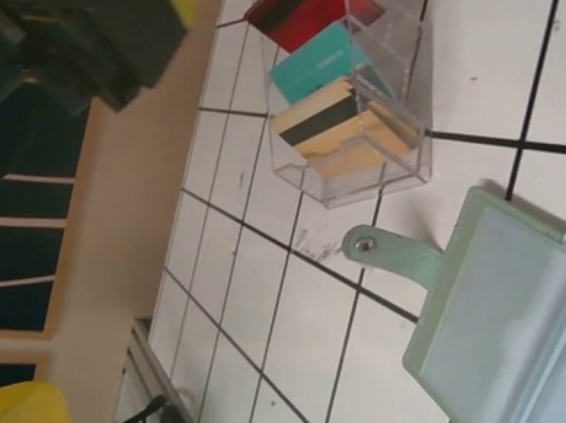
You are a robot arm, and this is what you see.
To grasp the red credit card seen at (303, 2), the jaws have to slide left.
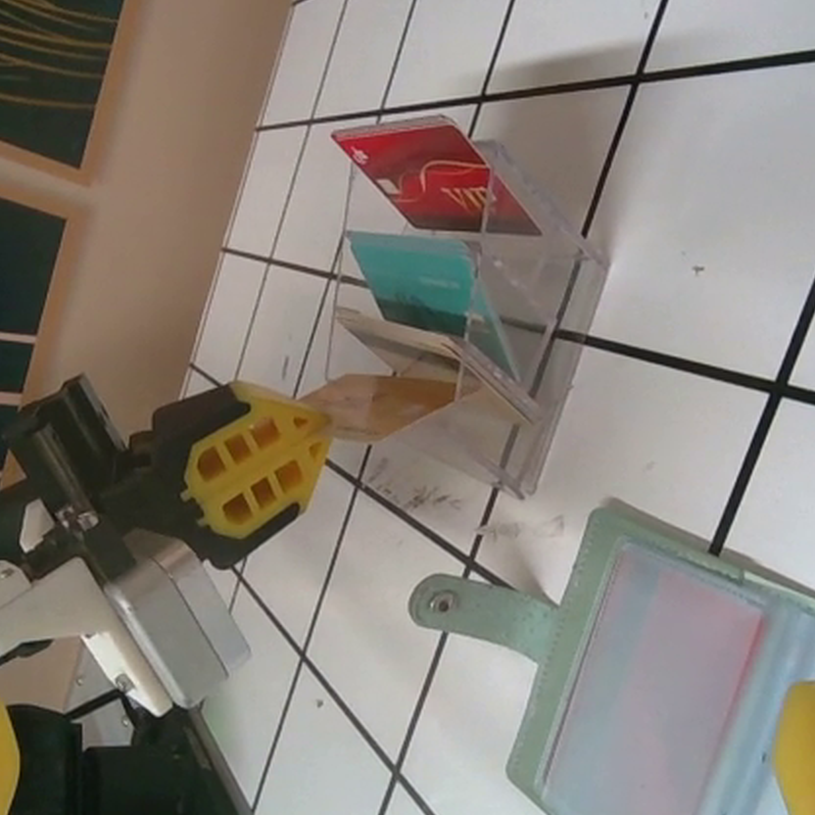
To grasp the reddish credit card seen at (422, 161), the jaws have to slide right.
